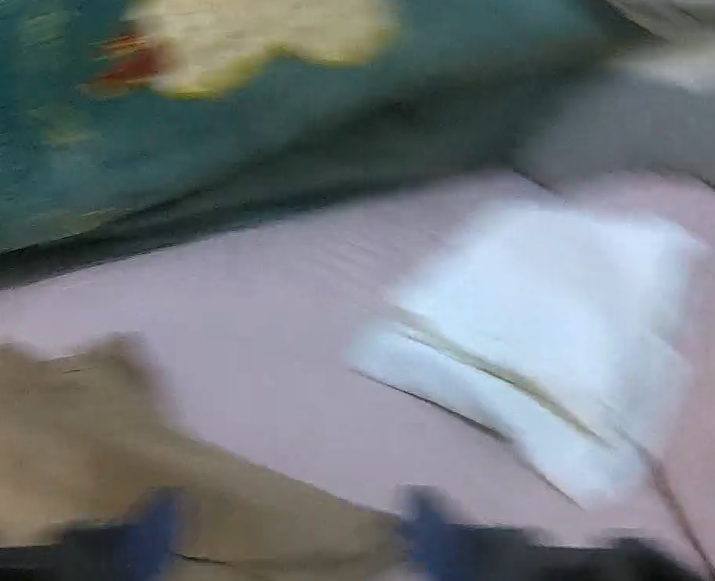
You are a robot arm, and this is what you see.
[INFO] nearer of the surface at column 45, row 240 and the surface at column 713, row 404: surface at column 713, row 404
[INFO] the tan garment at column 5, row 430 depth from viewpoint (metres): 0.26
